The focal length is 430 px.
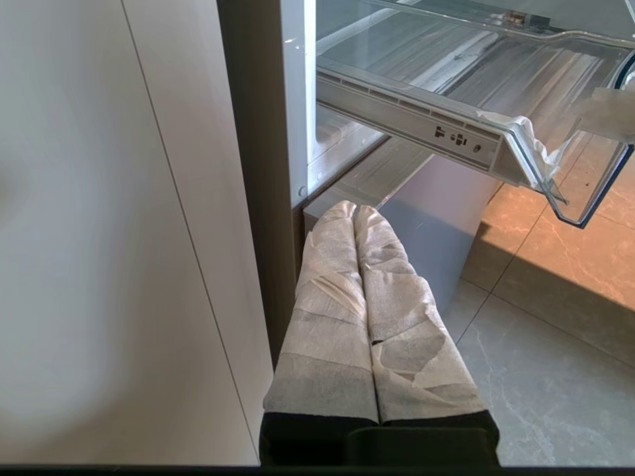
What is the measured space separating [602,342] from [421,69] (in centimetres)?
104.8

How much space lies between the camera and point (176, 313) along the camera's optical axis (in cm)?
36.9

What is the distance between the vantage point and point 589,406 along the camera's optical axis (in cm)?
105.8

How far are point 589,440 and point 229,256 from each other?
104.3 cm

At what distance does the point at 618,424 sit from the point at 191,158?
119.7 centimetres

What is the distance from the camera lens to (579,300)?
1.27 metres

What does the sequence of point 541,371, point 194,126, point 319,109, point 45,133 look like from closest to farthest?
point 45,133, point 194,126, point 319,109, point 541,371

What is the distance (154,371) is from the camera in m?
0.38

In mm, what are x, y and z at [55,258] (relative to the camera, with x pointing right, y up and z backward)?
(-153, -12, -249)

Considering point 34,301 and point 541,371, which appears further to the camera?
point 541,371

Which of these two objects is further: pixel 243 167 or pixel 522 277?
pixel 522 277

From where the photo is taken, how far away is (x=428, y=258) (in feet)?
2.38

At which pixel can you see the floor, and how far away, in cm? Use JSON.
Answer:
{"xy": [585, 370], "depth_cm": 112.3}

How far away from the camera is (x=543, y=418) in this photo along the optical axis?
103.9cm

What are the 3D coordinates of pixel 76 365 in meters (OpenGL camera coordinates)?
(-0.168, -0.089, -0.297)

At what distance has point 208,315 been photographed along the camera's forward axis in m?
0.41

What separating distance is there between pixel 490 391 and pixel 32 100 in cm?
114.1

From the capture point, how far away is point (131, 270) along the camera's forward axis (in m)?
0.30
